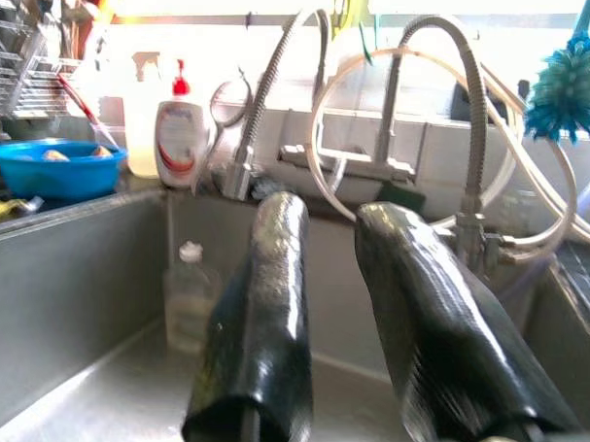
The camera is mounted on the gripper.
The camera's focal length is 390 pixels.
depth diff the point at (x=194, y=73) - the point at (x=92, y=223): 10.4cm
the point at (x=76, y=327) camera distance: 50.0cm
distance to the point at (x=139, y=132) minus distance to the point at (x=573, y=429): 58.1cm
the point at (x=132, y=23) depth (from camera): 65.5cm
the point at (x=135, y=184) range from camera: 60.9cm
3D dist the point at (x=76, y=327) to the point at (x=139, y=132): 31.8cm
the point at (x=92, y=223) distance from the point at (x=573, y=429): 52.9cm
distance the point at (x=132, y=23) to the point at (x=135, y=184): 28.2cm
